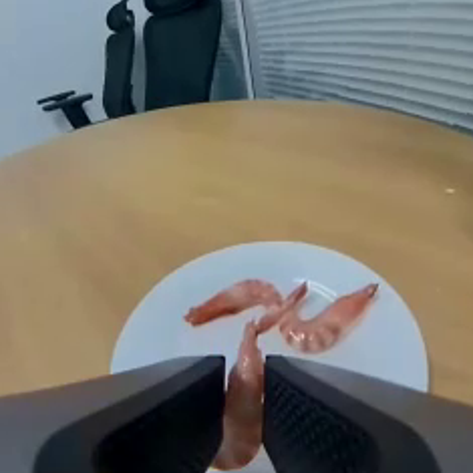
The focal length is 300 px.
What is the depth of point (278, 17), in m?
0.68
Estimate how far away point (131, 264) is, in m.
0.22
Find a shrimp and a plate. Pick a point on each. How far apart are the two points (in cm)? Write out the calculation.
Shrimp: pixel (248, 294), depth ≈ 17.5 cm
Plate: pixel (387, 347), depth ≈ 13.3 cm
Offset across the image ≈ 7.0 cm
Depth offset = 17.5 - 13.3 = 4.2 cm
Distance = sqrt(offset across the image^2 + depth offset^2) = sqrt(7.0^2 + 4.2^2) = 8.2 cm
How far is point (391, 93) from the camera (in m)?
0.50
